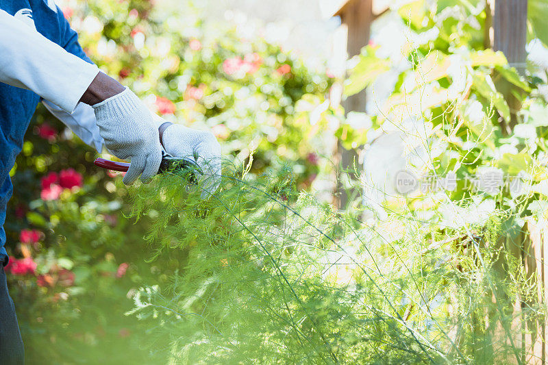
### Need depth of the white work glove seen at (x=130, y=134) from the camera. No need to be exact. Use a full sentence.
The depth of the white work glove seen at (x=130, y=134) is 112 cm.

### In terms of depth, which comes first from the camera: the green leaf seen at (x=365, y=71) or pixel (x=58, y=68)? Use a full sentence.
Between the green leaf seen at (x=365, y=71) and pixel (x=58, y=68), the one that comes first in depth is pixel (x=58, y=68).

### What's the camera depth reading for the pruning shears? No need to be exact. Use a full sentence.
Looking through the camera, the pruning shears are about 120 cm away.

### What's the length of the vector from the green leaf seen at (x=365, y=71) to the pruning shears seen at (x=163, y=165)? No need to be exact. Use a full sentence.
The 3D distance between the green leaf seen at (x=365, y=71) and the pruning shears seen at (x=163, y=165) comes to 70 cm.

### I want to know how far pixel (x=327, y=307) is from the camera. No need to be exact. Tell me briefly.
Pixel (x=327, y=307) sits 101 cm from the camera.

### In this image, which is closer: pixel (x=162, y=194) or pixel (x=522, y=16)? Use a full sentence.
Of the two, pixel (x=162, y=194) and pixel (x=522, y=16), the one nearest the camera is pixel (x=162, y=194).

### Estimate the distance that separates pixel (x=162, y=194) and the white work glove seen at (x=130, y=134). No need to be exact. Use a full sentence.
Pixel (x=162, y=194) and the white work glove seen at (x=130, y=134) sit about 12 cm from each other.

